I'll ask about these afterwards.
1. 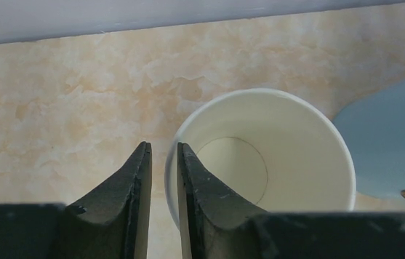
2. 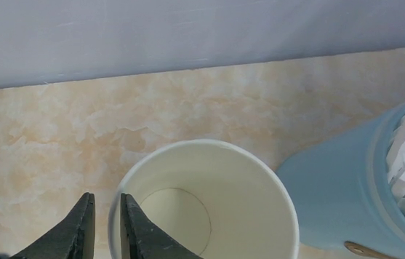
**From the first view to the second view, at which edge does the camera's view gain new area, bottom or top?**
top

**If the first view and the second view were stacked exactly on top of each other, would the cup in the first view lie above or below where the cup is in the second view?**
above

